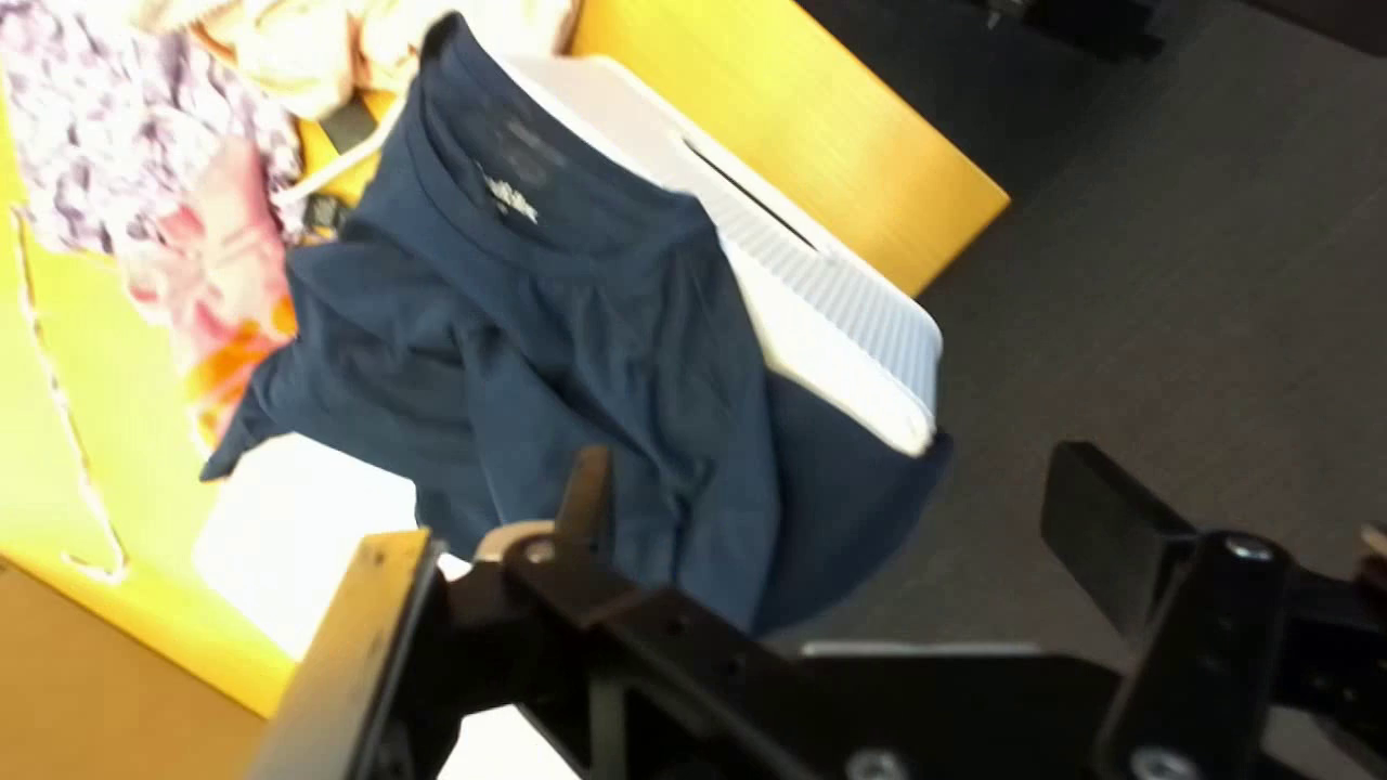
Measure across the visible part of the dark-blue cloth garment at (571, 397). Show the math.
Physical span ≈ 29.9 cm
Endpoints: (327, 244), (861, 578)
Apparent span = √((861 - 327)² + (578 - 244)²) = 630 px
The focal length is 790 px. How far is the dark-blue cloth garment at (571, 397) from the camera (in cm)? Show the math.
Distance from the camera = focal length × physical span / apparent span = 790 × 29.9 / 630 = 37.5 cm
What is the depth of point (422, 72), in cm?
36.1
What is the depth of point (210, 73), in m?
0.55
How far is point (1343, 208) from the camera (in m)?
1.05
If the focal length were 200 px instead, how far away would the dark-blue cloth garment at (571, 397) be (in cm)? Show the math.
Distance from the camera = focal length × physical span / apparent span = 200 × 29.9 / 630 = 9.5 cm
